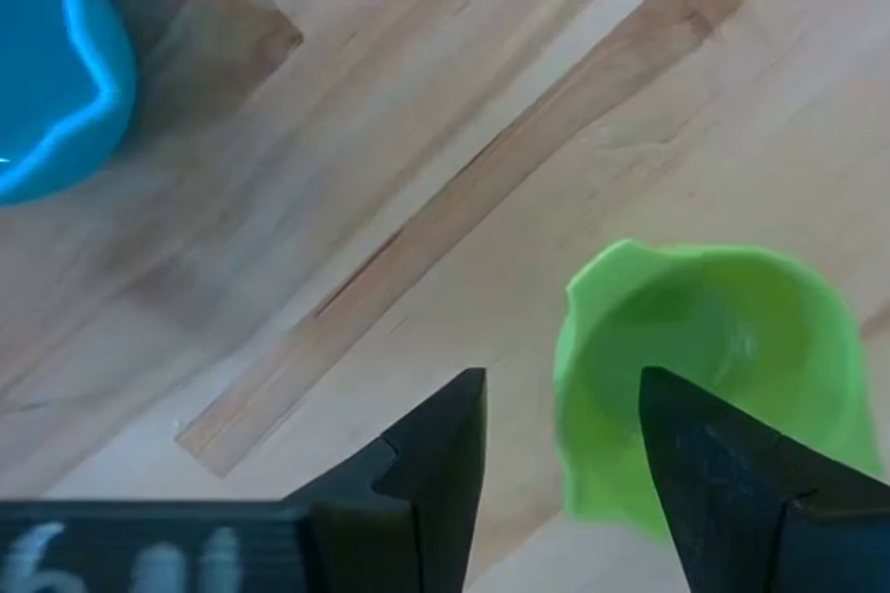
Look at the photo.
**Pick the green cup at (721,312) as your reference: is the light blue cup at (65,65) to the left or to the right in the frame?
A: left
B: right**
A

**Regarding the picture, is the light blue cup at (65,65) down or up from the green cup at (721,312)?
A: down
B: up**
B

